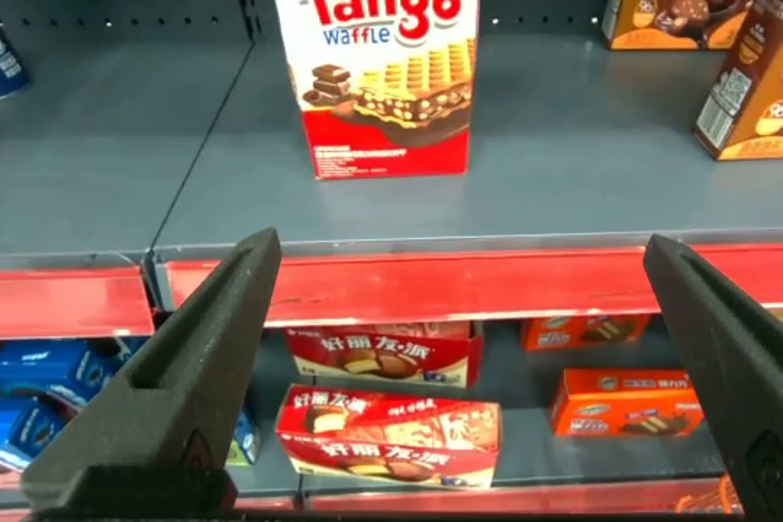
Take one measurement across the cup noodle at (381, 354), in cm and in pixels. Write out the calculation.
Real span ≈ 23.3 cm
Edge pixels: (293, 354), (480, 354)
Apparent span = 480 - 293 = 187 px
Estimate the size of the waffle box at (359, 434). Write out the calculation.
Real span ≈ 22.5 cm
Edge pixels: (277, 427), (499, 448)
Apparent span = sqrt((499 - 277)^2 + (448 - 427)^2) = 223 px
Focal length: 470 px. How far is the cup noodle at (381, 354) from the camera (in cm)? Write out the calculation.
Distance from the camera = focal length * real span / apparent span = 470 * 23.3 / 187 = 58.6 cm
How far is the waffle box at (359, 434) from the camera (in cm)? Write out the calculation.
Distance from the camera = focal length * real span / apparent span = 470 * 22.5 / 223 = 47.4 cm
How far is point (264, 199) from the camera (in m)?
0.269
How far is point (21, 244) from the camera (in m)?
0.241
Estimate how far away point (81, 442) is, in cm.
6.4
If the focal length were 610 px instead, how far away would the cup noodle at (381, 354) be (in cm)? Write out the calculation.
Distance from the camera = focal length * real span / apparent span = 610 * 23.3 / 187 = 76.0 cm
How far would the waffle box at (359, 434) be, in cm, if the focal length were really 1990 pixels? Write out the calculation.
Distance from the camera = focal length * real span / apparent span = 1990 * 22.5 / 223 = 200.8 cm
